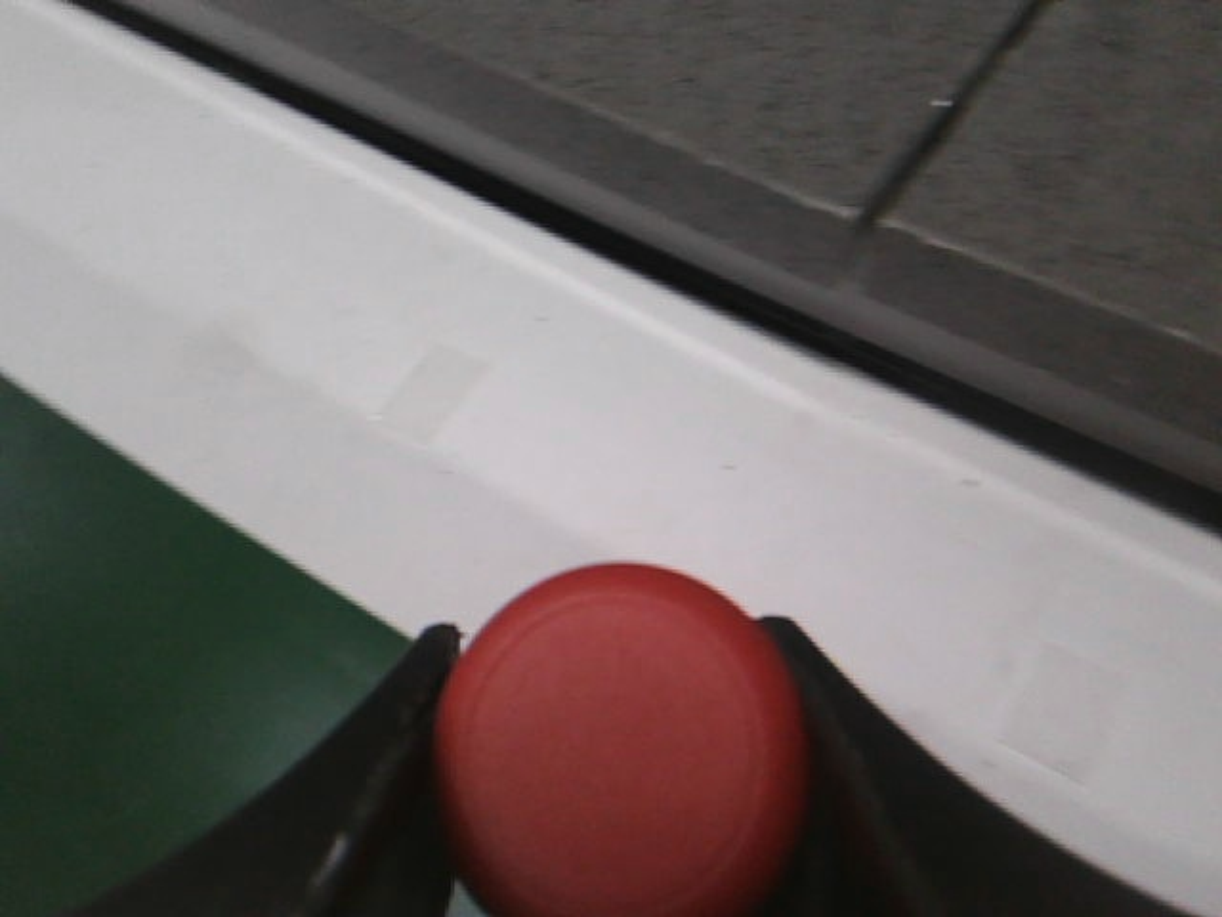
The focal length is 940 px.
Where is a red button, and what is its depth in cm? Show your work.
Position in the image: (621, 740)
Endpoints: (436, 740), (804, 740)
Size in pixels = 804 − 436 = 368 px
Real size ≈ 3.5 cm
Depth = focal length × real size / size in pixels = 940 × 3.5 / 368 = 8.9 cm
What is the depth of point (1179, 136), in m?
0.311
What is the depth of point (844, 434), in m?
0.376
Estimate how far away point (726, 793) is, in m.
0.089
